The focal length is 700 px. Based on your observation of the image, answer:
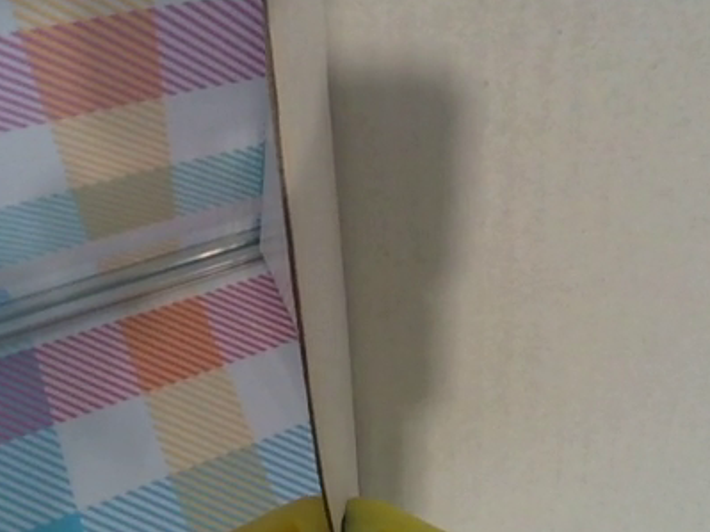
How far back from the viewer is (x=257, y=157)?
0.65 metres

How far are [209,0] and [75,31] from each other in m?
0.09

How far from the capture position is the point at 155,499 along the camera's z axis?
2.134ft

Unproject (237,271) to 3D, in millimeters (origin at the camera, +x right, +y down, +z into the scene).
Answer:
(-131, 6, 774)

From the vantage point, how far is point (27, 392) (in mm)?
678

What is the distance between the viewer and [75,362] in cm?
70.0

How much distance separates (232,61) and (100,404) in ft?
1.21

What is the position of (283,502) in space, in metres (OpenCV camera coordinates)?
(-0.069, 0.228, 0.669)

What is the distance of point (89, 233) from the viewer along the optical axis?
0.65 metres

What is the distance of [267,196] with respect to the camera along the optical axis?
2.136 ft

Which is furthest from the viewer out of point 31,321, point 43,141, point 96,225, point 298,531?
point 31,321

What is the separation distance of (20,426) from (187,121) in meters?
0.34

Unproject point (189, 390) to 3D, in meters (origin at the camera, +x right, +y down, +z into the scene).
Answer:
(-0.169, 0.127, 0.707)

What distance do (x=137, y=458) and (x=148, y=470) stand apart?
1.6cm

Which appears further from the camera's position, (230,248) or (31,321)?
(230,248)

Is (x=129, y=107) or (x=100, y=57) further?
(x=129, y=107)

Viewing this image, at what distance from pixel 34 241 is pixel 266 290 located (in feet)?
0.82

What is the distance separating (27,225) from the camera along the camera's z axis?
1.980 feet

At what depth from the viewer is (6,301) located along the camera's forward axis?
2.243ft

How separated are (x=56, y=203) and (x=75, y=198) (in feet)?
0.06

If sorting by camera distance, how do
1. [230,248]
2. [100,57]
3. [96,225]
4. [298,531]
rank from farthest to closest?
[230,248] > [96,225] > [100,57] > [298,531]

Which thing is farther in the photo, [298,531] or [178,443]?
[178,443]

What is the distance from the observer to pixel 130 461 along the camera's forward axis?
663 millimetres
